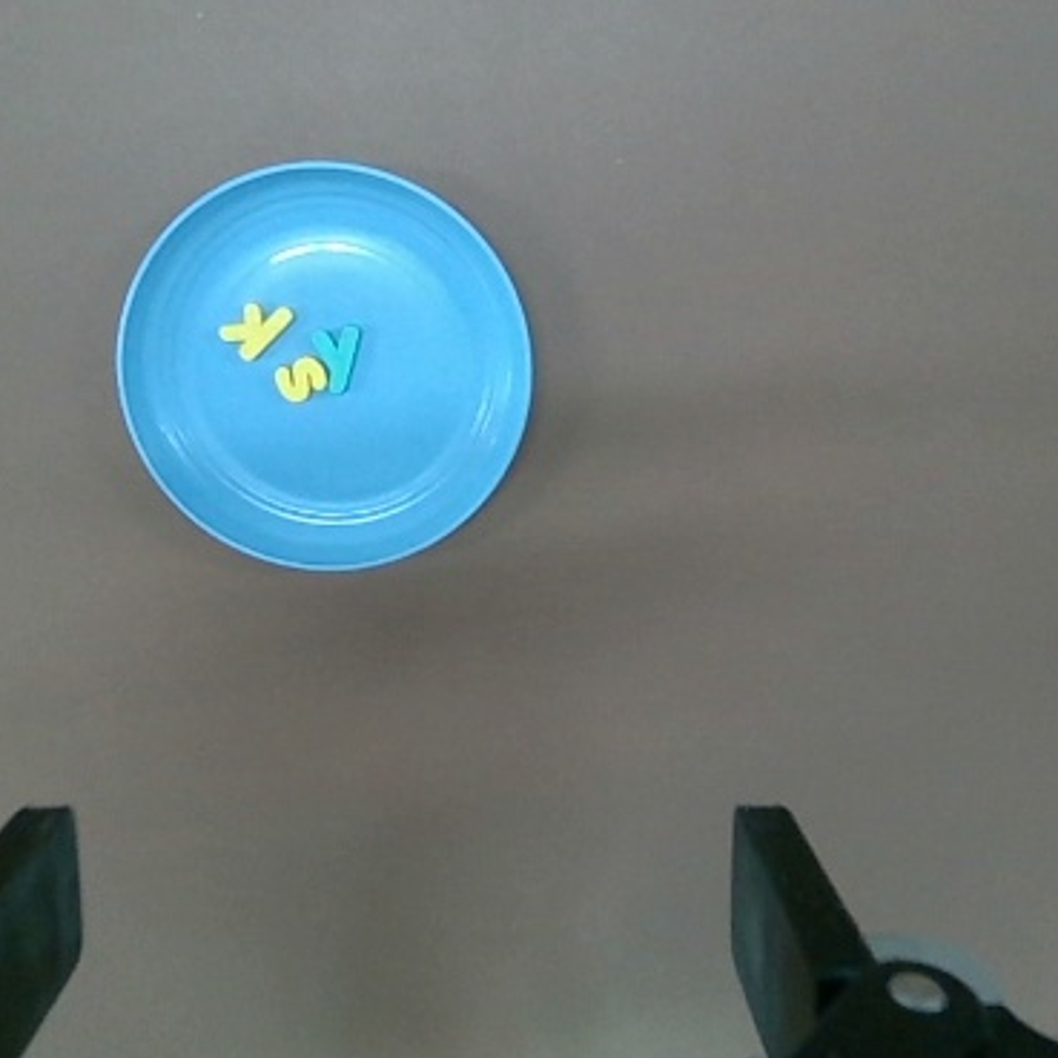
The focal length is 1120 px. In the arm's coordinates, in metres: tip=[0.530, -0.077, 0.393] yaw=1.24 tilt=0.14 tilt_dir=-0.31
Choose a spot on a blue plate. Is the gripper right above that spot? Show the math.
Blue plate: at (339, 448)
Where the gripper would land: (454, 355)
Error right in the picture ≈ -0.058 m
Error up in the picture ≈ -0.045 m
Picture right, in the arm's axes = (cos(yaw), sin(yaw)) = (cos(1.24), sin(1.24)) = (0.325, 0.946)
Picture up, in the arm's axes = (-sin(yaw), cos(yaw)) = (-0.946, 0.325)
Move = error right × picture right + error up × picture up = -0.058 × (0.325, 0.946) + (-0.045) × (-0.946, 0.325) = (0.024, -0.069) m
New position = tip + move = (0.530, -0.077) + (0.024, -0.069) = (0.554, -0.146) m
Distance to move = √(0.024² + (-0.069)²) = 0.073 m
Lined up (within 0.02 m)? 0.073 ≥ 0.02, so no
